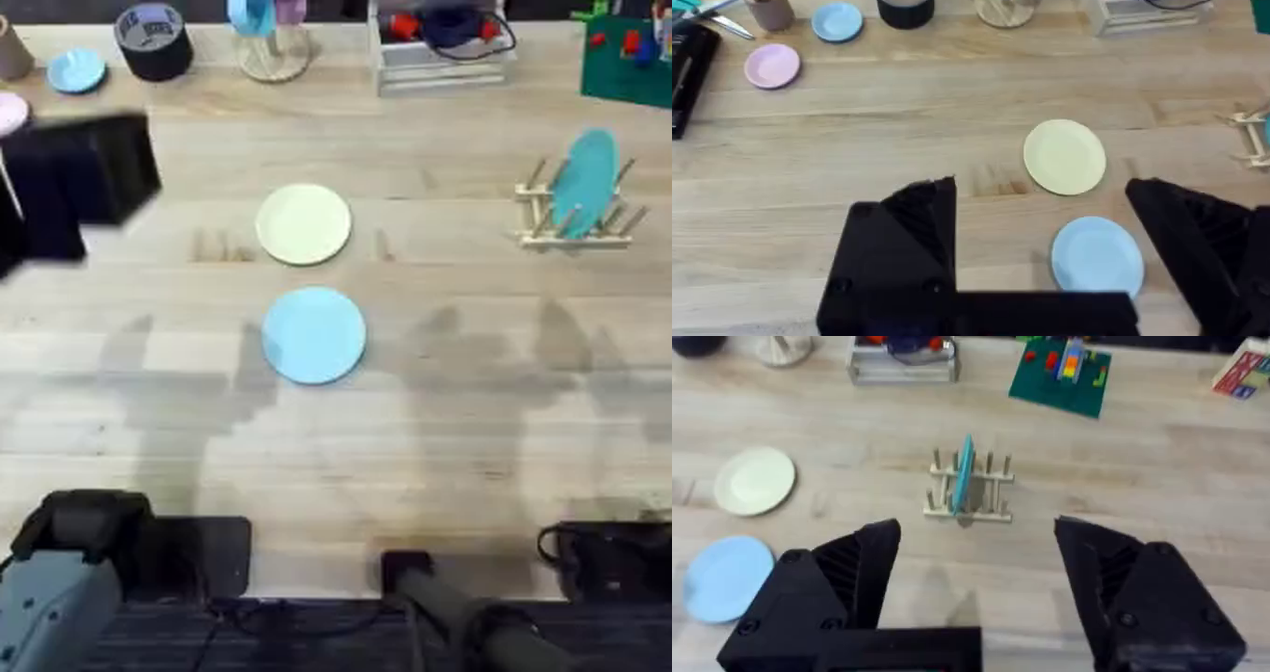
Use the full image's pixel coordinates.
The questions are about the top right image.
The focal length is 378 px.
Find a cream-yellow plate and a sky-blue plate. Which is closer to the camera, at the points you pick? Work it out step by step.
Cream-yellow plate: at (1063, 155), depth ≈ 53.5 cm
Sky-blue plate: at (1097, 259), depth ≈ 47.8 cm
Compare the depths: 47.8 < 53.5
Closer to the camera: sky-blue plate
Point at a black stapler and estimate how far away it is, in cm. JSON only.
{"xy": [677, 77], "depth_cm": 52.5}
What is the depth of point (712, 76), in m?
0.571
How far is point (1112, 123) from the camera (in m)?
0.560
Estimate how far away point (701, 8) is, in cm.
60.3
